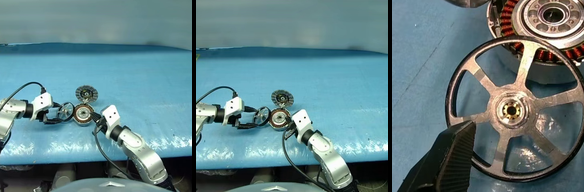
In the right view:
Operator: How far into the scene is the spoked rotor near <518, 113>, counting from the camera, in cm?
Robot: The camera is 11.1 centimeters from the spoked rotor near <518, 113>.
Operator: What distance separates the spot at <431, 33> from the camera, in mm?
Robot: Approximately 194 millimeters.
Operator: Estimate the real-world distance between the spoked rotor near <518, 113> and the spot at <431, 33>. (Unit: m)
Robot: Just about 0.125 meters.
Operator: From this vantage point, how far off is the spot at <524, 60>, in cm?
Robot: Around 12.0 centimeters.
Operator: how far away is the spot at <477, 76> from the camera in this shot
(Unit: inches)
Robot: Roughly 4.8 inches from the viewpoint.
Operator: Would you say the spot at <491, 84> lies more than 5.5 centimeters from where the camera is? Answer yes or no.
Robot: yes
